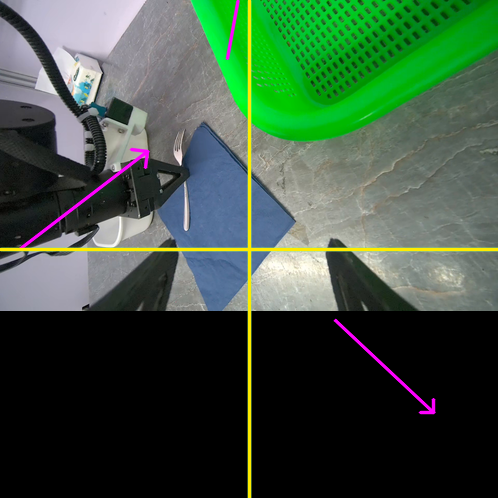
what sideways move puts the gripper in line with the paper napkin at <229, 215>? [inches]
1.2 to the left
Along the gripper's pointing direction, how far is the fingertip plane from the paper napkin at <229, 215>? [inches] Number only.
4.9
